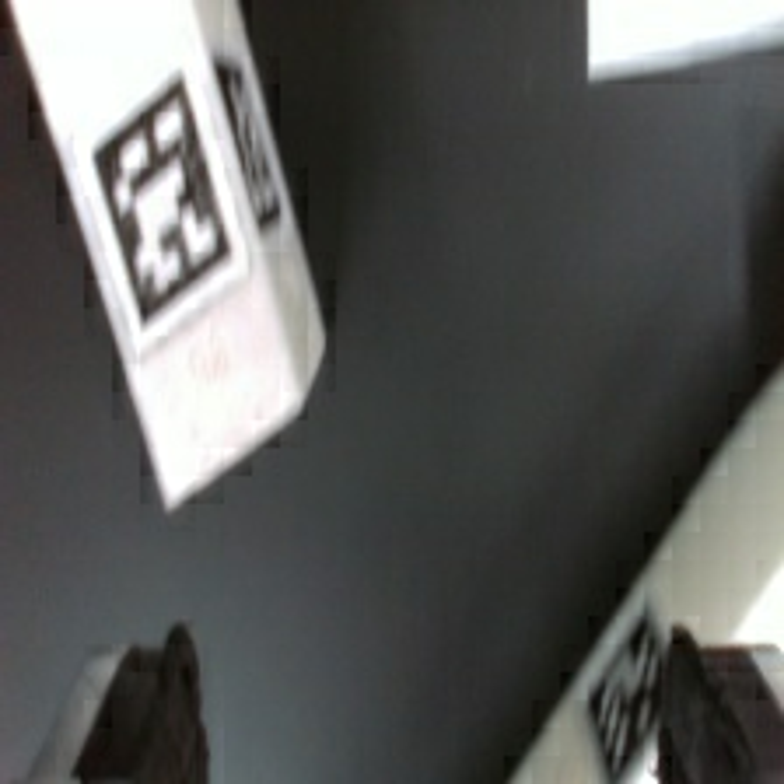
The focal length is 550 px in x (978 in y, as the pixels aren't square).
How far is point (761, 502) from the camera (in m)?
0.121
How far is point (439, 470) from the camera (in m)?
0.140
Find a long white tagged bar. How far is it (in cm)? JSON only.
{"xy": [155, 113], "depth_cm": 10.1}
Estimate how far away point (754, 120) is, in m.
0.127
